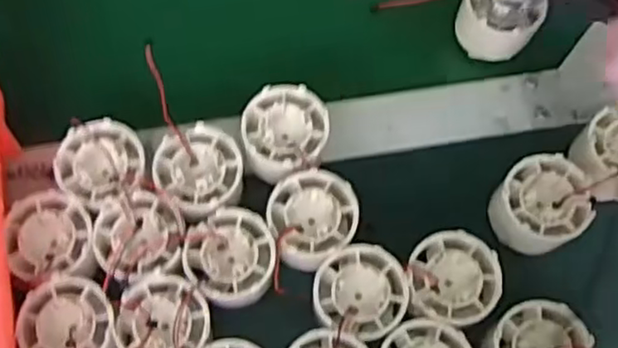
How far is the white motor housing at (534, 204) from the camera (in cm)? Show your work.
Edges: (487, 211), (595, 211)
True span ~ 6.5 cm
Span in pixels = 595 - 487 = 108 px
Focal length ~ 650 px
Distance = focal length * true span / span in pixels = 650 * 6.5 / 108 = 39.1 cm
